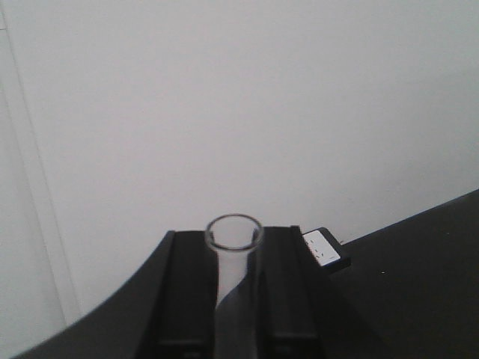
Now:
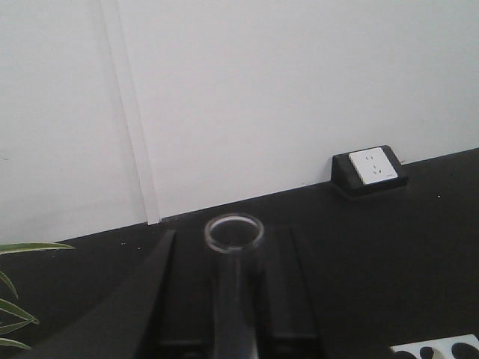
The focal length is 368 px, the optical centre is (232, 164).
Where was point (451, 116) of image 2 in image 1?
[375, 193]
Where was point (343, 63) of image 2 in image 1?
[268, 154]
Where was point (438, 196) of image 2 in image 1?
[382, 272]
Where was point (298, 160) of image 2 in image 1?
hidden
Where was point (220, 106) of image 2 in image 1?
[151, 208]
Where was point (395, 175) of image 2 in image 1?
[337, 256]
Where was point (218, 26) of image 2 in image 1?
[142, 130]
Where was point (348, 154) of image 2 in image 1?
hidden
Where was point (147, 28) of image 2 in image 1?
[66, 137]
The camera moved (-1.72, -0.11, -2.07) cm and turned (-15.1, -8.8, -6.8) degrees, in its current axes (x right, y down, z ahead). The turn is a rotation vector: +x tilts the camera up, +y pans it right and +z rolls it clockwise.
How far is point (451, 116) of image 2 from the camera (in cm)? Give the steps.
Same point in image 1: (375, 193)
Lens distortion: small
With the camera's turn undone = (375, 193) rotated by (15.1, 8.8, 6.8) degrees = (447, 116)
Parallax in x = 447 - 451 = -4 px, too small to triangulate
Depth by eye ≈ 92.7 cm
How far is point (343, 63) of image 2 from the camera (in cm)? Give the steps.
Same point in image 1: (268, 154)
Lens distortion: small
With the camera's turn undone = (268, 154) rotated by (15.1, 8.8, 6.8) degrees = (336, 60)
Parallax in x = 336 - 343 = -7 px, too small to triangulate
Depth by eye ≈ 77.9 cm
